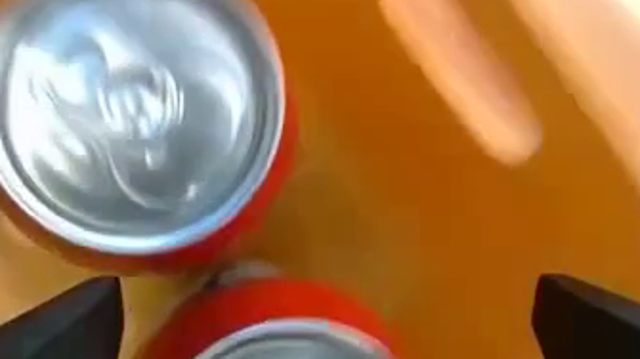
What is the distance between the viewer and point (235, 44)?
11.6 cm

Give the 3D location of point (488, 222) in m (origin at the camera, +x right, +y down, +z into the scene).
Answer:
(0.069, 0.018, 0.262)

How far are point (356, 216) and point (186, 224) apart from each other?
0.143 meters

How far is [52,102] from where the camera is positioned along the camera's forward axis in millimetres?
107

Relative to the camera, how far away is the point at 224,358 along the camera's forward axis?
4.39 inches

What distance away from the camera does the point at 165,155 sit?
0.110m

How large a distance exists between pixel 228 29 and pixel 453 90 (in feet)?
0.530

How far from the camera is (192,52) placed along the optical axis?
113 mm

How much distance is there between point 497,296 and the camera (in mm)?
261

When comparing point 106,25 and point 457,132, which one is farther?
point 457,132

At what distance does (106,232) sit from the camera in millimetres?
107

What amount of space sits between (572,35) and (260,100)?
203 mm

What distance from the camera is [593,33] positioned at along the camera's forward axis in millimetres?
277

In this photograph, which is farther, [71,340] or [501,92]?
[501,92]

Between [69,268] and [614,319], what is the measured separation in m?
0.188

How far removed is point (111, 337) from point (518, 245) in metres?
0.203

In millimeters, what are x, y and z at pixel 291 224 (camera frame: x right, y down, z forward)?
(-12, 18, 242)

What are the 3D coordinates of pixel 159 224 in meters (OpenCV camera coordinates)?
(-0.029, 0.008, 0.110)

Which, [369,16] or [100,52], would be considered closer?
[100,52]

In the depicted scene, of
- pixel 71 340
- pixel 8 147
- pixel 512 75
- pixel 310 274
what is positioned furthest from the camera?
pixel 512 75

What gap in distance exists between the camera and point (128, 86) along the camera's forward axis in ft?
0.359

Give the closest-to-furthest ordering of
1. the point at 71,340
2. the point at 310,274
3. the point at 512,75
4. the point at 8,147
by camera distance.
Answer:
the point at 71,340 → the point at 8,147 → the point at 310,274 → the point at 512,75
